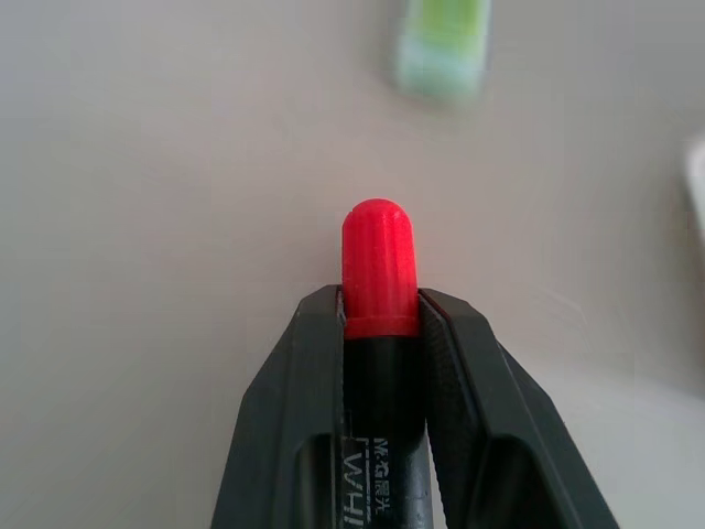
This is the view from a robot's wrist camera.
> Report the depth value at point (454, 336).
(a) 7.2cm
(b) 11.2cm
(a) 7.2cm
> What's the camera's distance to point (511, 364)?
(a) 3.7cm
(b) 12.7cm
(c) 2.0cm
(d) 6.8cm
(d) 6.8cm
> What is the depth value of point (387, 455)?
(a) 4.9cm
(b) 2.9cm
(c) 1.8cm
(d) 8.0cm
(d) 8.0cm
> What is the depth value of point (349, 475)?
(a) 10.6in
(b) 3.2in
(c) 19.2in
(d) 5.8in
(b) 3.2in
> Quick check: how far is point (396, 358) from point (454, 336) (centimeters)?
1.7cm
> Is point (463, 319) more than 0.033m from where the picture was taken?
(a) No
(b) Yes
(b) Yes
